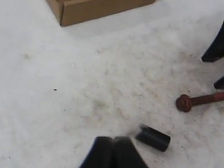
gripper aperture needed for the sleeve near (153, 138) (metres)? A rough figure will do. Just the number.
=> 0.02
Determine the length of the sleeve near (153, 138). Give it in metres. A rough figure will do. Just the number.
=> 0.03
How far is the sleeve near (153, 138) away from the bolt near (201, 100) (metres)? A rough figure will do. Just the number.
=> 0.08
